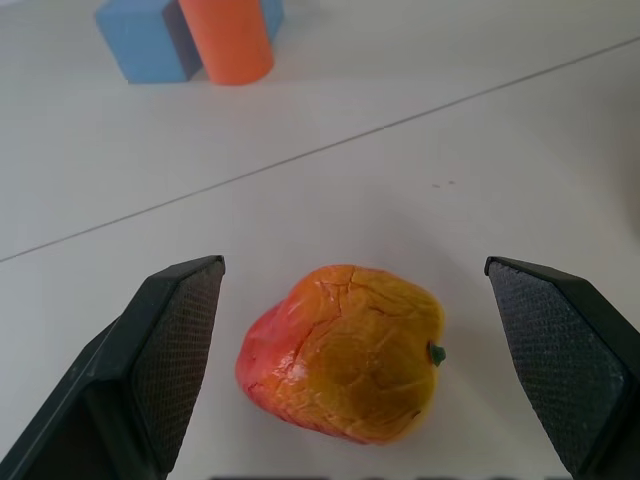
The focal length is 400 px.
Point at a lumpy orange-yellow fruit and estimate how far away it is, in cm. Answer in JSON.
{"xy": [341, 360], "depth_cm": 10.5}
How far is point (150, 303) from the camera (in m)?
0.071
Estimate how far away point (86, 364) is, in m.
0.060
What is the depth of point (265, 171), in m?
0.219
